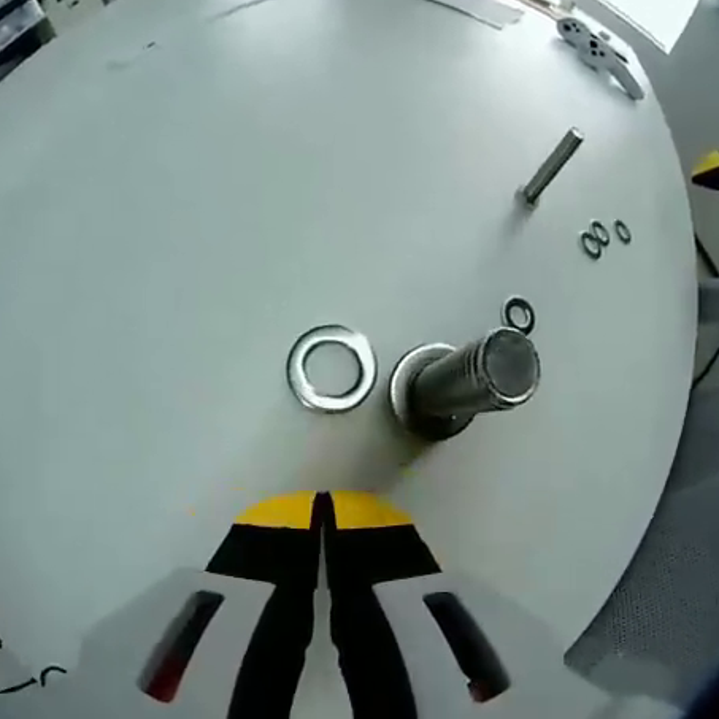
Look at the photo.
For the small washer at (330, 334), the width is 3.6 centimeters.
Looking through the camera, the small washer at (330, 334) is about 13.9 centimeters away.
